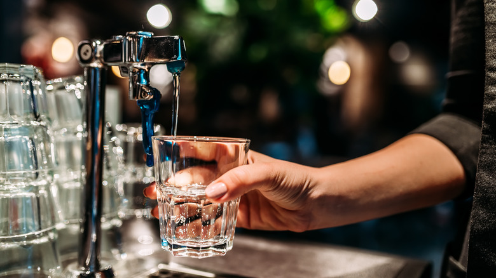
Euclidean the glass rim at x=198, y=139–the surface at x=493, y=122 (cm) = 28.9
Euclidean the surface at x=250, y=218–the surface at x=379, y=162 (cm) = 16.9
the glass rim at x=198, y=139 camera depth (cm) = 53.2
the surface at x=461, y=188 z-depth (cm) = 75.3
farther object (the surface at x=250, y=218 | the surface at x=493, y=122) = surface at x=250, y=218
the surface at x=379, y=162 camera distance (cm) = 72.8
